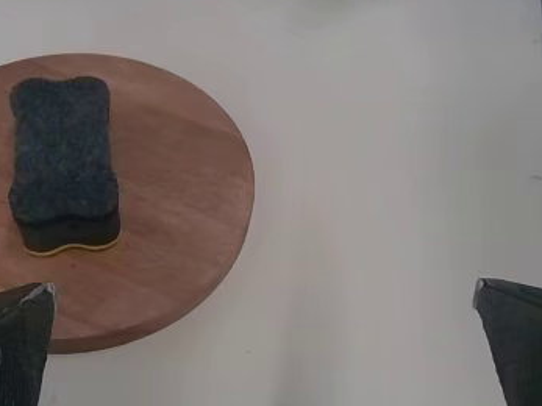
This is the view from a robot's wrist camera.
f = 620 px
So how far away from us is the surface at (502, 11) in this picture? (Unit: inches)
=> 14.0
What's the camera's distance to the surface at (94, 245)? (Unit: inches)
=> 8.4
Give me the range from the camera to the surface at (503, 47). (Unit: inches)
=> 13.2
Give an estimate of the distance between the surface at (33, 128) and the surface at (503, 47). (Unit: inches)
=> 9.6
